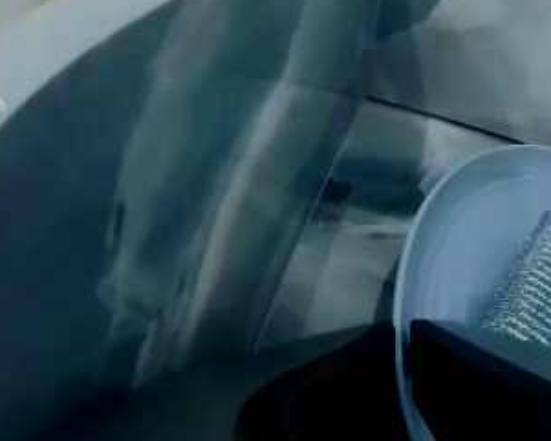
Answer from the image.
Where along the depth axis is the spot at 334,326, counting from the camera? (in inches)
5.0
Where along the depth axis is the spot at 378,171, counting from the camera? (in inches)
6.8
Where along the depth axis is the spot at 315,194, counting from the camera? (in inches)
6.4
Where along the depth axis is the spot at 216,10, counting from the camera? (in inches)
1.8
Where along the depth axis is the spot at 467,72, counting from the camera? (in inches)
5.7
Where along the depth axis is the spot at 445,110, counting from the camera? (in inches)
7.1
